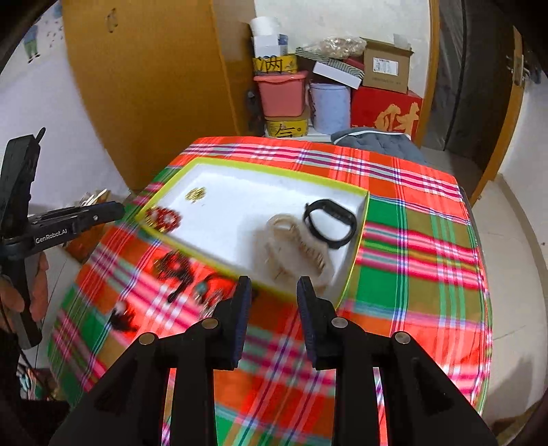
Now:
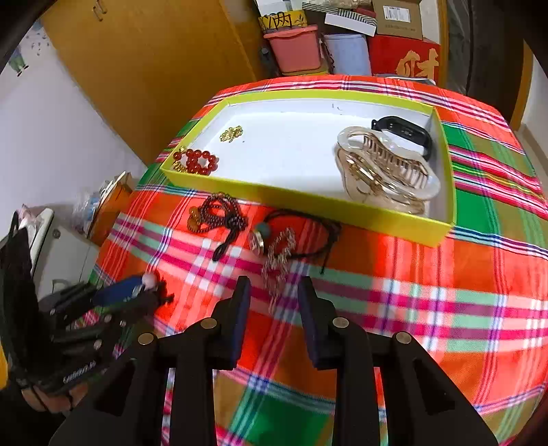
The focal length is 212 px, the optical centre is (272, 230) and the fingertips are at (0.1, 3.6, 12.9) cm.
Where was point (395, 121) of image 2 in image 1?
[327, 204]
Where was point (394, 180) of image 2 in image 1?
[305, 264]
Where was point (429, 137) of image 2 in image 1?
[355, 221]
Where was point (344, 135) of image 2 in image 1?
[272, 221]
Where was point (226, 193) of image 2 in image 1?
[182, 251]
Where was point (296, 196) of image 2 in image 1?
[228, 267]
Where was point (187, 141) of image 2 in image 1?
[158, 197]
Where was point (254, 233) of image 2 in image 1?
[196, 289]
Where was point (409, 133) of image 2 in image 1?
[338, 216]
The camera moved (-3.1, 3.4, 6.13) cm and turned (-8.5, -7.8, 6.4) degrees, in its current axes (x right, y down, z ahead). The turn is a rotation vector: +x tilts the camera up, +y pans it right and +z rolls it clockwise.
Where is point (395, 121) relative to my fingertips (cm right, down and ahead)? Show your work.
Match in image 1: (327, 204)
Lens distortion: too large to triangulate
Depth by eye ≈ 16.4 cm
Right of the camera ≈ 12.3 cm
Down from the camera ≈ -10.9 cm
From the fingertips = (right, down, depth) - fingertips = (12.3, -10.9, 16.4) - (0.1, 3.6, 12.9) = (12.2, -14.5, 3.5) cm
Is that point where the fingertips would close? no
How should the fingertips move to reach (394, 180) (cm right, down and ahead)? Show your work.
Match in image 1: (305, 264)
Lens distortion: too large to triangulate
Depth by eye ≈ 11.5 cm
Right of the camera ≈ 7.7 cm
Down from the camera ≈ -3.2 cm
From the fingertips = (right, down, depth) - fingertips = (7.7, -3.2, 11.5) - (0.1, 3.6, 12.9) = (7.6, -6.8, -1.4) cm
Is that point where the fingertips would close? no
